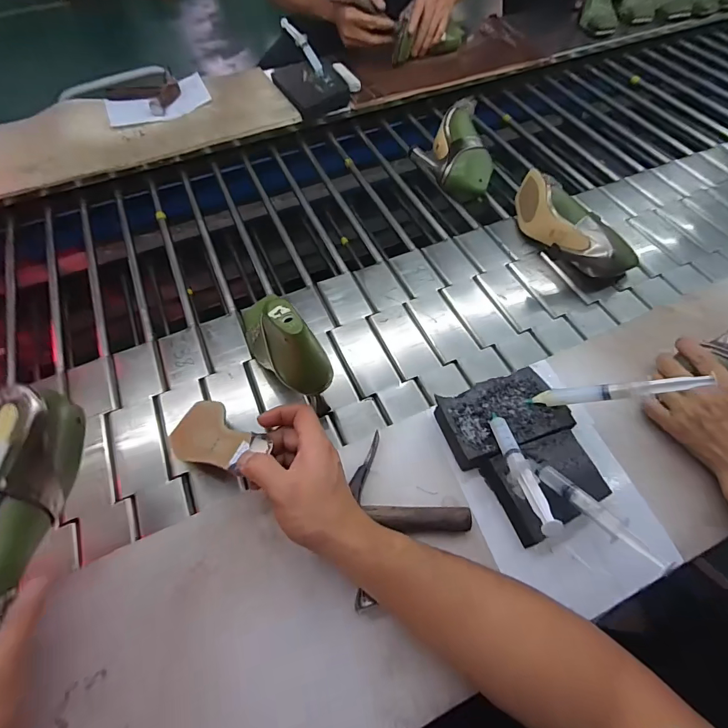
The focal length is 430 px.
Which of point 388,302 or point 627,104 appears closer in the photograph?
point 388,302

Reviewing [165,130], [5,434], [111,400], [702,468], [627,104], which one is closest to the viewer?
[5,434]

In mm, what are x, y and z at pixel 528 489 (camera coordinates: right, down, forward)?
(139, 106, 361)

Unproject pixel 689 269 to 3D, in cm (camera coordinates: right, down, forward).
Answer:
(53.9, -15.7, 70.8)

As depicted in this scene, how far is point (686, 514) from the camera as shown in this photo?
44.1 cm

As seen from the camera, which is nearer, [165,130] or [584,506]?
[584,506]

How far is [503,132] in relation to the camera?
1020 millimetres

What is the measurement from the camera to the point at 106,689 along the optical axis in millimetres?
370

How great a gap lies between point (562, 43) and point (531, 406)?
1283 millimetres

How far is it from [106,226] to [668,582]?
4.334 ft

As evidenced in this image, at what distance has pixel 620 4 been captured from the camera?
114.4cm

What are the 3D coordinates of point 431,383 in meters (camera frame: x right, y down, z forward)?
(0.093, 0.027, 0.587)

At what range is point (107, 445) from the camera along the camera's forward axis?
1.808 ft

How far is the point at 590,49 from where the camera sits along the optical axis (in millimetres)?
1170

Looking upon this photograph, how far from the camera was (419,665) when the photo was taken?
379mm

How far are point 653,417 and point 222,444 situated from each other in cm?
47.6

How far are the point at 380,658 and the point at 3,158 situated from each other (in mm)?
1052

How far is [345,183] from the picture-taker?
3.240 ft

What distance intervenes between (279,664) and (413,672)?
0.12 m

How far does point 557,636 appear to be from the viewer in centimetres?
31.6

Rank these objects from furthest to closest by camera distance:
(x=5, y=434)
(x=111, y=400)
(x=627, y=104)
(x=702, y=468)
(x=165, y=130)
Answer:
(x=627, y=104) > (x=165, y=130) > (x=111, y=400) > (x=702, y=468) > (x=5, y=434)

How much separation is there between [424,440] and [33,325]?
2.820 ft
